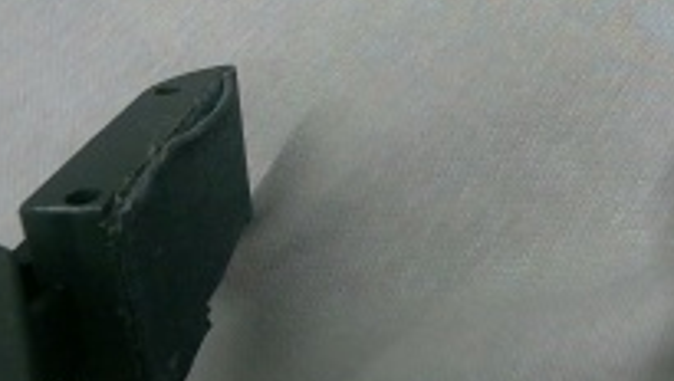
Question: What is the distance between the camera and the spot at pixel (626, 280)? No need to be exact.
Answer: That's 12 cm.

Question: How far would I have to move to get from the spot at pixel (626, 280) to the spot at pixel (494, 261) in a straight line? No need to be exact.
Answer: 2 cm or so.

Question: Can you see whether the spot at pixel (57, 54) or the spot at pixel (494, 261) is farther from the camera?
Answer: The spot at pixel (57, 54) is the farther one.

Question: From where this photo was taken, how far away is the spot at pixel (557, 241)? No need to be exact.
Answer: That's 12 cm.

Question: From where this photo was taken, how far away is the spot at pixel (44, 287)? No need to be exact.
Answer: About 8 cm.

